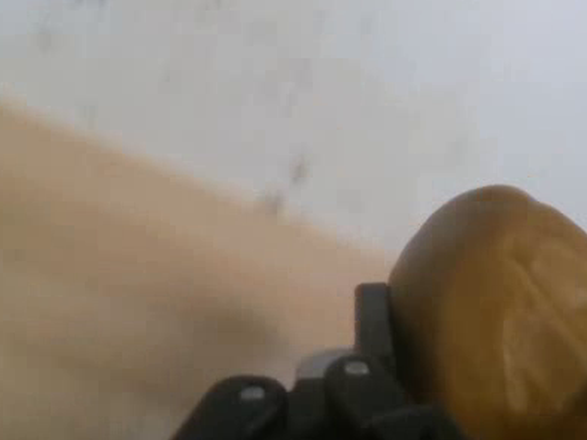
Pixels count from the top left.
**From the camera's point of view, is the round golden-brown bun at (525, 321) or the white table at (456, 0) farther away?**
the white table

